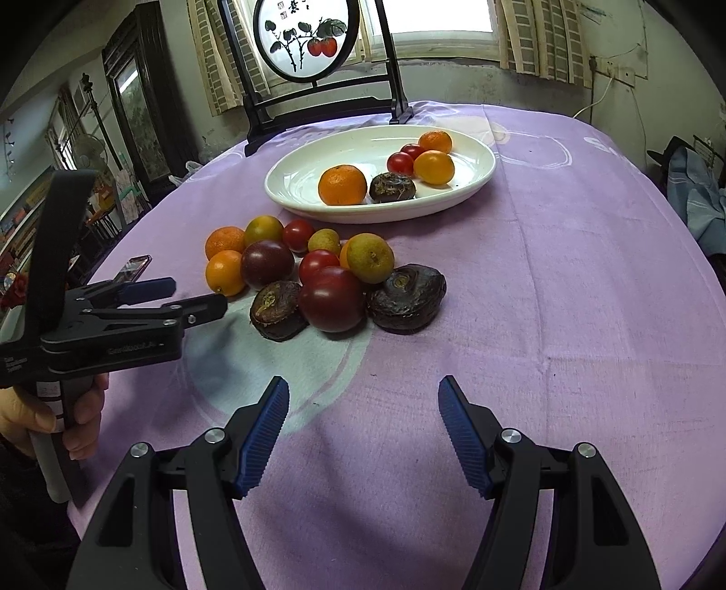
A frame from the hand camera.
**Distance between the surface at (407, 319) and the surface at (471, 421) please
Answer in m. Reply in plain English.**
Between the surface at (407, 319) and the surface at (471, 421), the distance is 0.074 m.

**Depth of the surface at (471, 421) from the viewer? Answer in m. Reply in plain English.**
Along the camera's viewing axis, the surface at (471, 421) is 0.083 m out.

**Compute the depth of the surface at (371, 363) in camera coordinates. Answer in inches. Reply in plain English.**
From where the picture was taken, the surface at (371, 363) is about 6.0 in away.

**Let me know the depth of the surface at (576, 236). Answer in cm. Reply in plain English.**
Looking through the camera, the surface at (576, 236) is about 18.1 cm away.

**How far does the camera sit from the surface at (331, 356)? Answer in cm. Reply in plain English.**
The camera sees the surface at (331, 356) at a depth of 16.1 cm.

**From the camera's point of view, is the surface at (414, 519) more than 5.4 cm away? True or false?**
True

